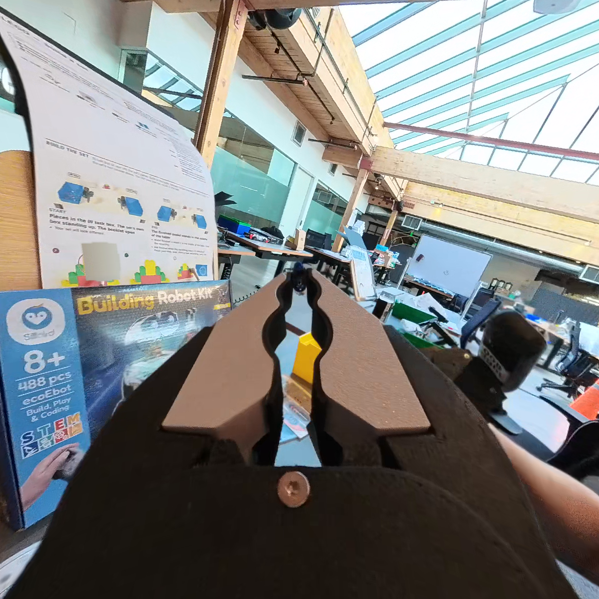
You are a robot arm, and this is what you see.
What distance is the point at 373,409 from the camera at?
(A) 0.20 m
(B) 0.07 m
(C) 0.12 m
(B)
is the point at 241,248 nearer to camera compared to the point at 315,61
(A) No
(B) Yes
(B)
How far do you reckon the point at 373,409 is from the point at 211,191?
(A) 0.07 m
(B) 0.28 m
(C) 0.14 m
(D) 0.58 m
(D)
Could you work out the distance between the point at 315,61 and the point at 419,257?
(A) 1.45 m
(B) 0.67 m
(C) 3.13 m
(C)
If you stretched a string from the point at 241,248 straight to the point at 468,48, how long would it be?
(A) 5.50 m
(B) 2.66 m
(A)
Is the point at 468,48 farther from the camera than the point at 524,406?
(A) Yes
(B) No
(A)
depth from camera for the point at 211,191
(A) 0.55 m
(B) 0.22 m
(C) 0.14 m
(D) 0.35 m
(A)
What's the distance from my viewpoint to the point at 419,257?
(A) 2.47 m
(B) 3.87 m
(B)
